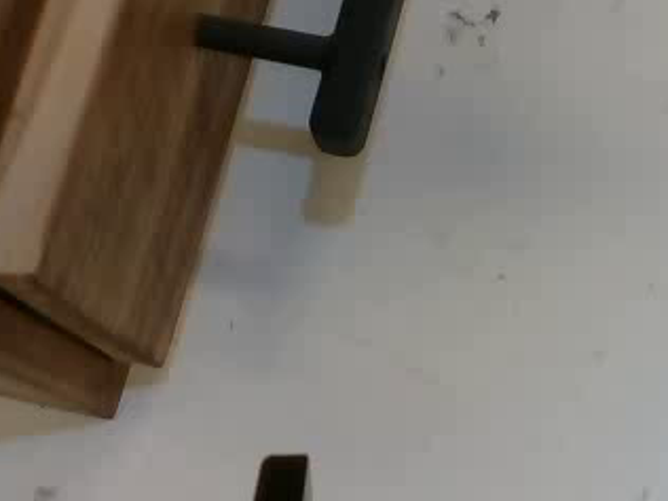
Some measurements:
(1) Check: the spot at pixel x=664, y=239 nearer than 30 cm to camera? Yes or no?
Solution: No.
(2) Can you tell if the spot at pixel x=36, y=417 is more than 20 cm away from the camera? Yes or no?
Solution: Yes.
(3) Is it the spot at pixel x=121, y=127 or the spot at pixel x=392, y=191 that's farther from the camera?
Solution: The spot at pixel x=392, y=191, it's more distant.
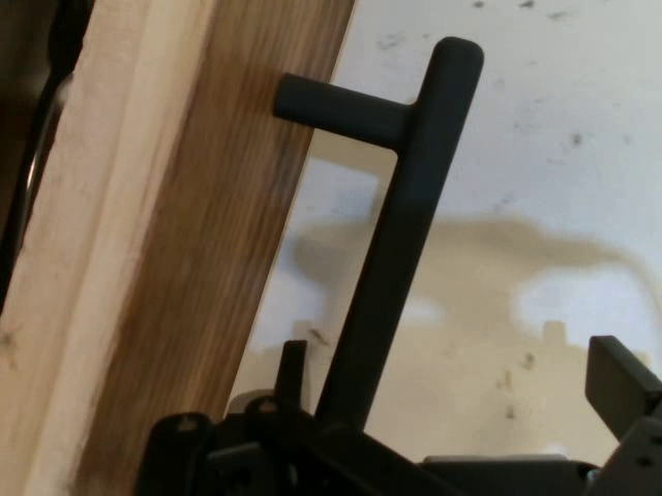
(4) Check: the spot at pixel x=332, y=147 nearer than 20 cm to camera? Yes or no?
Solution: No.
(5) Can you tell if the spot at pixel x=355, y=261 is more than 20 cm away from the camera? Yes or no?
Solution: Yes.
